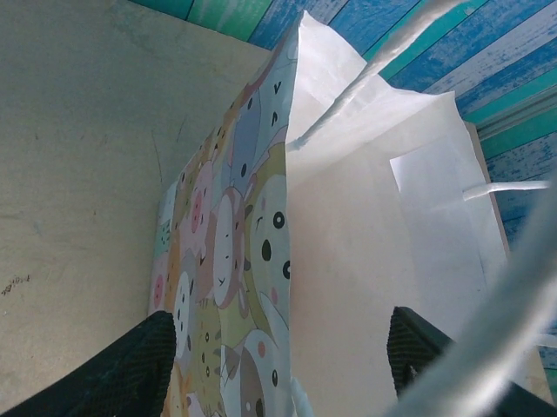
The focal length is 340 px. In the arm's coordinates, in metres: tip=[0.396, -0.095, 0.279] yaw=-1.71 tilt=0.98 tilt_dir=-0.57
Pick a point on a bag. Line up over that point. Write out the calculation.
Bag: at (360, 213)
Going straight down, the gripper lands at: (265, 328)
Gap right in the image ~ 0.129 m
Gap up in the image ~ 0.091 m
Image right, in the arm's axes = (cos(yaw), sin(yaw)) = (cos(-1.71), sin(-1.71)) = (-0.139, -0.990)
Image up, in the arm's axes = (-sin(yaw), cos(yaw)) = (0.990, -0.139)
Move = gap right * image right + gap up * image up = 0.129 * (-0.139, -0.990) + 0.091 * (0.990, -0.139) = (0.072, -0.140) m
Target = tip + move = (0.396, -0.095) + (0.072, -0.140) = (0.468, -0.235) m
Length of the move = sqrt(0.072**2 + (-0.140)**2) = 0.157 m
Already lined up (within 0.02 m)? 0.157 >= 0.02, so no
